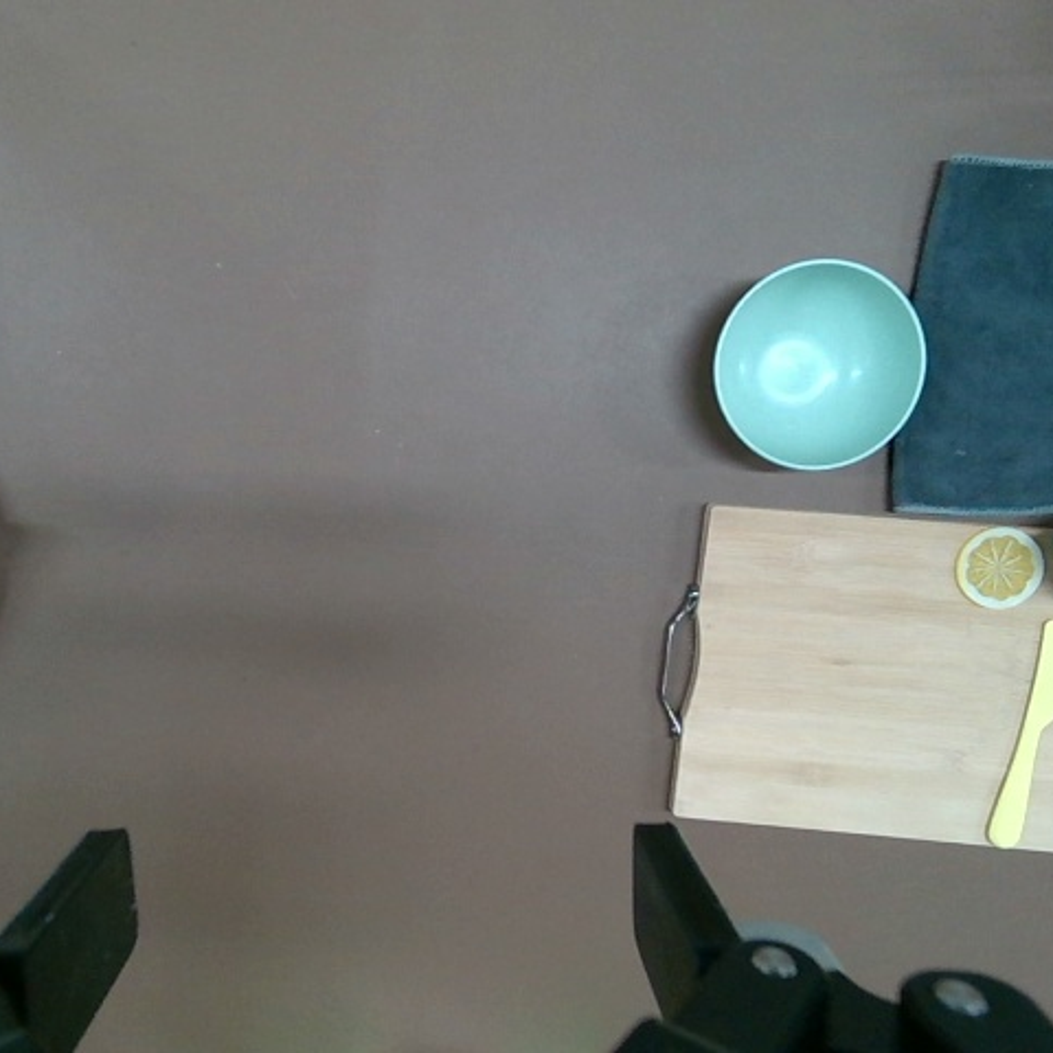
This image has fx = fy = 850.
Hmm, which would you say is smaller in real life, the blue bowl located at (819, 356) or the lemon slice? the lemon slice
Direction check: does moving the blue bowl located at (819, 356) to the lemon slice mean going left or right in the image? right
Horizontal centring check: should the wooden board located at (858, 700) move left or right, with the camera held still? left
